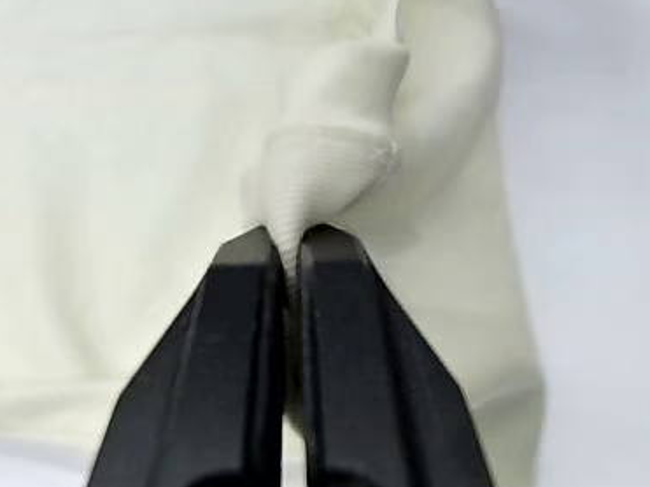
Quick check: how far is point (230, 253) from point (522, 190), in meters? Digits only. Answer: 0.180
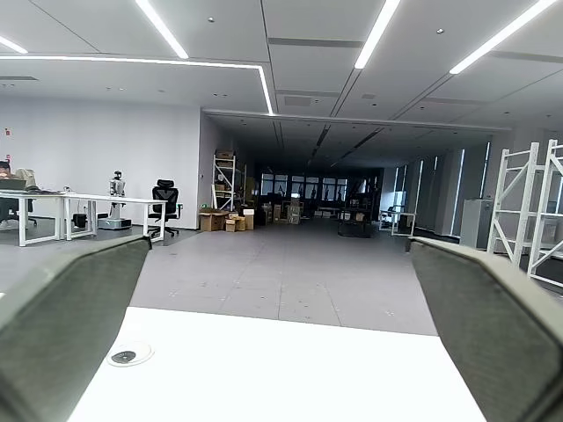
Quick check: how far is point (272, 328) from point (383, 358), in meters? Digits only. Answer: 0.177
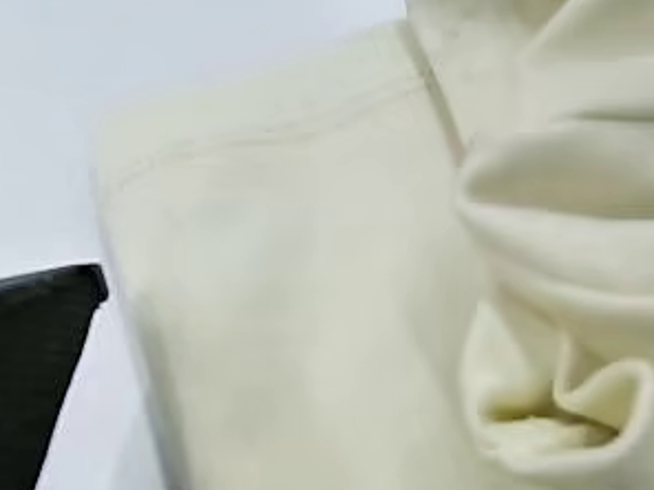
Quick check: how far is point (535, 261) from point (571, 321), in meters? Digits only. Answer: 0.008
